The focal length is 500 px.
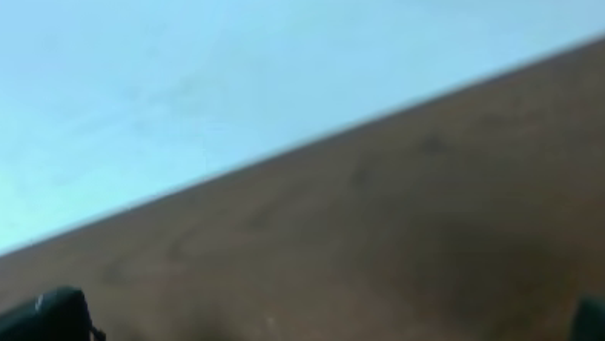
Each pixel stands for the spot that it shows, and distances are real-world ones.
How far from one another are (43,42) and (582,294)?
0.572 m

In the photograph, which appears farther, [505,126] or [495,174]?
[505,126]

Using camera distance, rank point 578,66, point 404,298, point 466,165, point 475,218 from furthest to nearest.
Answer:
point 578,66
point 466,165
point 475,218
point 404,298

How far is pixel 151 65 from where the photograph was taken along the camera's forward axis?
0.556 meters

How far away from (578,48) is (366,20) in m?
0.290

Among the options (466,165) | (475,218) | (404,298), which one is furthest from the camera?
(466,165)

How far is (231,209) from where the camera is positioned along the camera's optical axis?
0.635 meters

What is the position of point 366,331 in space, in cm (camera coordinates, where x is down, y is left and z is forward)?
(14.8, -5.9, 46.5)

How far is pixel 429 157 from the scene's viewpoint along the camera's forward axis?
1.902 feet

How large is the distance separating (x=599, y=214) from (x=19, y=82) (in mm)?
613

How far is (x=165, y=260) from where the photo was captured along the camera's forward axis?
61.4 cm

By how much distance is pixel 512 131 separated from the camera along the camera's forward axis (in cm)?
56.3

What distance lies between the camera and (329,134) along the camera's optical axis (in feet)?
2.168

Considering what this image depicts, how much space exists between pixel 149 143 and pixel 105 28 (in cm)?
15.9

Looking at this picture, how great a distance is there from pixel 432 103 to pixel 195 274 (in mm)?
361

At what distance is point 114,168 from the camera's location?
2.131 feet

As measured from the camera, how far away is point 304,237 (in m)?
0.565

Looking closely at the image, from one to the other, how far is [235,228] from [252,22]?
24.3cm

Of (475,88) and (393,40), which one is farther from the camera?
(475,88)

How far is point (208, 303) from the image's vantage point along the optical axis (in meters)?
0.548

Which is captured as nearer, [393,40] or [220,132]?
[393,40]

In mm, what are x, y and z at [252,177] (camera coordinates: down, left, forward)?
(8, 65, 663)

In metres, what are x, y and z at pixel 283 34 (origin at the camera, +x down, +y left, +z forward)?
(-0.152, 0.021, 0.551)
